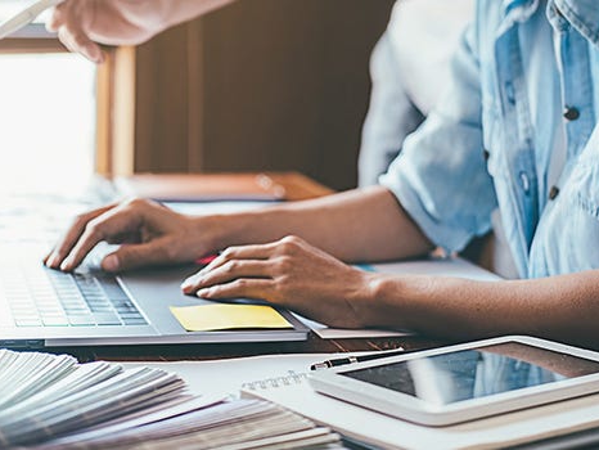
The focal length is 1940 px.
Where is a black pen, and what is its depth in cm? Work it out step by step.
Position in the image: (355, 359)
Endpoints: (311, 367), (404, 350)
Size in pixels = √((404 − 311)² + (367 − 350)²) = 95 px
Physical size ≈ 5.7 cm
Depth = focal length × physical size ÷ size in pixels = 1940 × 5.7 ÷ 95 = 116.4 cm
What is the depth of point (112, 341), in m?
1.251
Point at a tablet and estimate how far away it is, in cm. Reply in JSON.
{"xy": [476, 379], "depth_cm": 110.0}
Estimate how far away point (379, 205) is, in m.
1.668
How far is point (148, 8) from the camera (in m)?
1.614
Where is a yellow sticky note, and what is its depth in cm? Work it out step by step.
Position in the image: (228, 316)
Endpoints: (171, 313), (291, 324)
Size in pixels = √((291 − 171)² + (324 − 313)²) = 121 px
Physical size ≈ 8.1 cm
Depth = focal length × physical size ÷ size in pixels = 1940 × 8.1 ÷ 121 = 129.9 cm
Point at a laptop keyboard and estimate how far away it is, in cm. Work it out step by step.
Position in the image: (66, 300)
Endpoints: (3, 292), (140, 313)
Size in pixels = √((140 − 3)² + (313 − 292)²) = 139 px
Physical size ≈ 9.8 cm
Depth = focal length × physical size ÷ size in pixels = 1940 × 9.8 ÷ 139 = 136.8 cm
